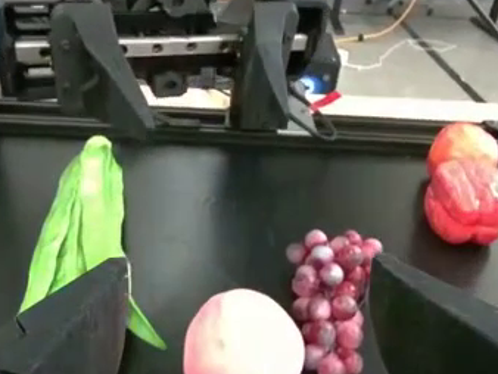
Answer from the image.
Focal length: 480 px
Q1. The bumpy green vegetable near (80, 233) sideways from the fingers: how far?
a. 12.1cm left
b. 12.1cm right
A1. a.

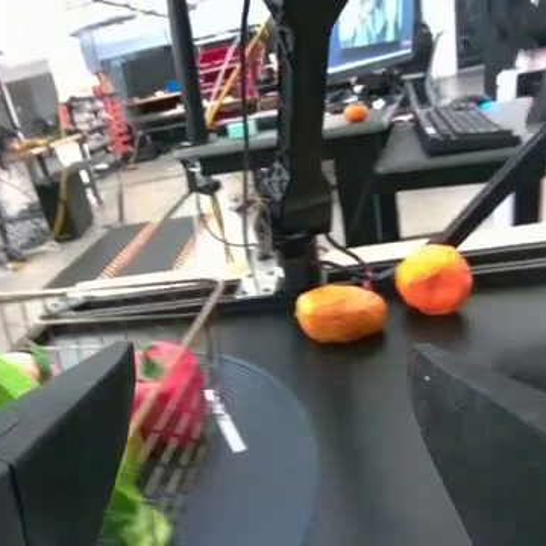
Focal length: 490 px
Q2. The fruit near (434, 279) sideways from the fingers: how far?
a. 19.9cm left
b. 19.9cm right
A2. b.

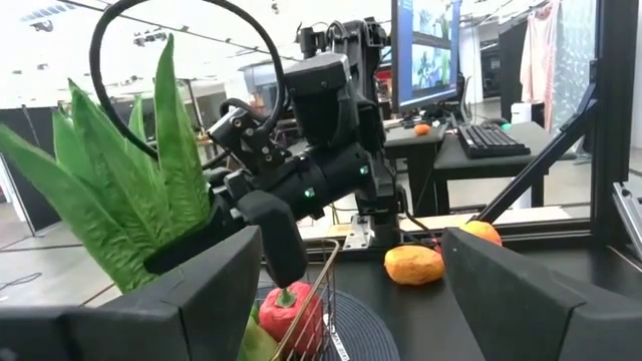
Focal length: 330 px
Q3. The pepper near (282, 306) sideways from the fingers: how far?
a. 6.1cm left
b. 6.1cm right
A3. a.

